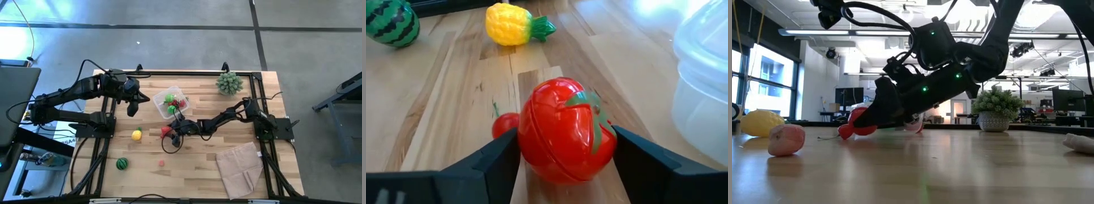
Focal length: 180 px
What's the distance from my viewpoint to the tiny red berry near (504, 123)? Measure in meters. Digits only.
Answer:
0.115
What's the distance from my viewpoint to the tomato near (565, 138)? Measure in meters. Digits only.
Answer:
0.076
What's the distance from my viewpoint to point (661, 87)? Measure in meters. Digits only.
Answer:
0.155
